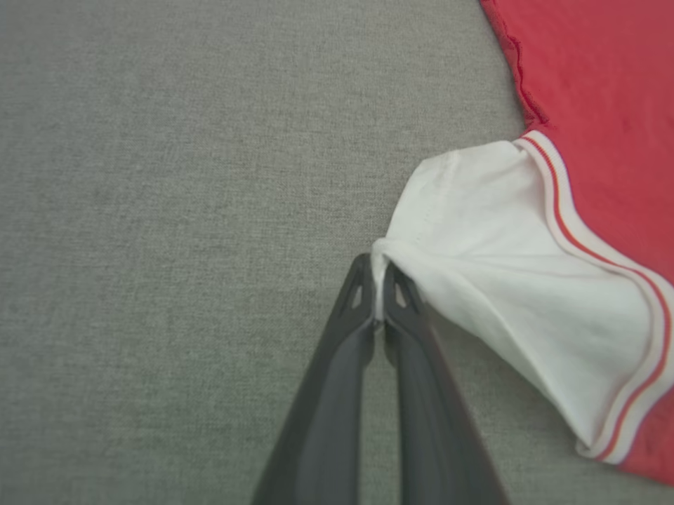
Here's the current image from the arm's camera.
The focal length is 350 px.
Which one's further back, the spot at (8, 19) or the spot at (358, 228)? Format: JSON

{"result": "spot at (8, 19)"}

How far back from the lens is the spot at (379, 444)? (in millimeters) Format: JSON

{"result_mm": 120}

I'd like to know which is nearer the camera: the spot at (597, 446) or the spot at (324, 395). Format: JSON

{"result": "spot at (324, 395)"}

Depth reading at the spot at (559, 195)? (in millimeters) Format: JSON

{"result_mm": 147}

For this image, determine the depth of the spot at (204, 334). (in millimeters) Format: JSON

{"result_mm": 132}

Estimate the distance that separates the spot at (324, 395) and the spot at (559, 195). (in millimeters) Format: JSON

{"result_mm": 144}

